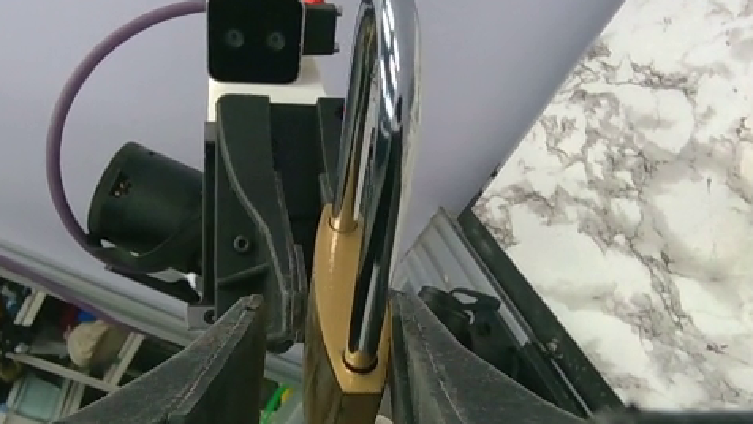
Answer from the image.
Q: lateral offset of the brass padlock located at (347, 342) from the end effector's fingertips. (in cm) Count right as positive.
Answer: 0.4
